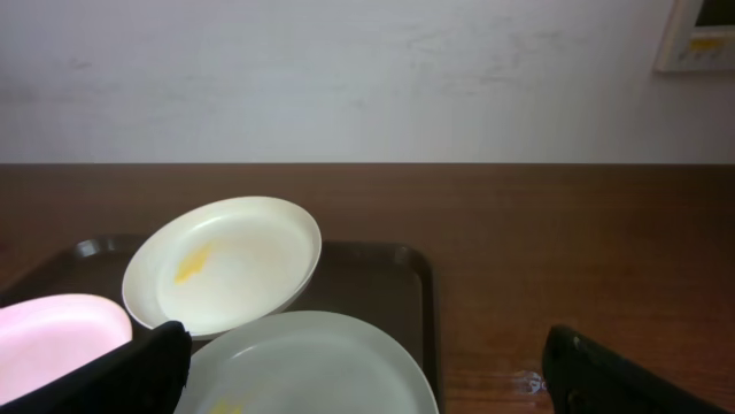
### From where this photo was taken, how far away is the point at (462, 255)? Answer in cm. Tell me briefly.
Roughly 40.3 cm.

### The point at (654, 77) — depth? Answer in cm. Tell me briefly.
Estimated at 53.3 cm.

### Estimate the real-world distance between the point at (588, 288) and the point at (378, 231). Answer in cm. Tell me briefly.
About 22.5 cm.

### Distance from the point at (462, 255) to the point at (652, 181)? Answer in cm. Tell me briefly.
My estimate is 35.5 cm.

### Nearer to camera: the point at (563, 162), or the point at (588, 288)? Tell me briefly.
The point at (588, 288) is in front.

### Tell me the distance from the viewpoint to the point at (652, 181). Answer in cm. Tell me briefly.
It's about 53.9 cm away.

### What's the camera's distance to the point at (348, 194)? Answer in cm. Tell me briefly.
Approximately 53.6 cm.

### Not the pixel distance, the real one: how far is the point at (654, 77) from the point at (563, 162)? Answer in cm. Tell me briefly.
roughly 16.5 cm

